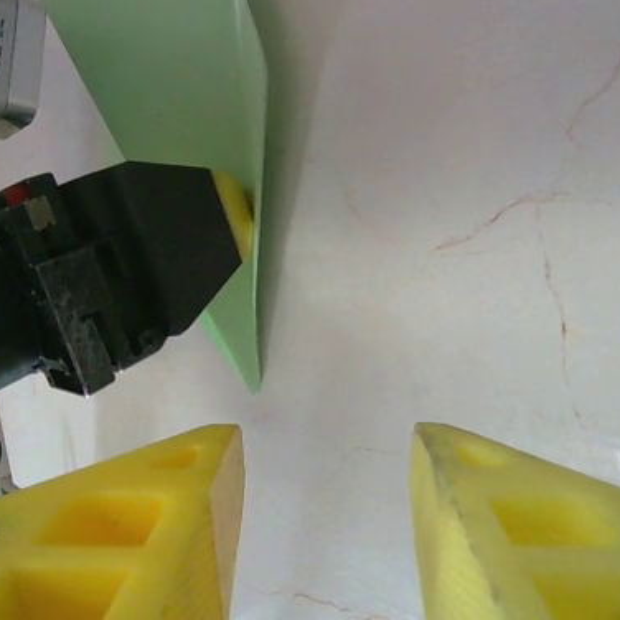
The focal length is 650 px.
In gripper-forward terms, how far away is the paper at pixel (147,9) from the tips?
Approx. 23.9 cm.
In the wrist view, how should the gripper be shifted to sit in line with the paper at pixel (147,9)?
Jog 8.2 cm to the left and 2.7 cm up.
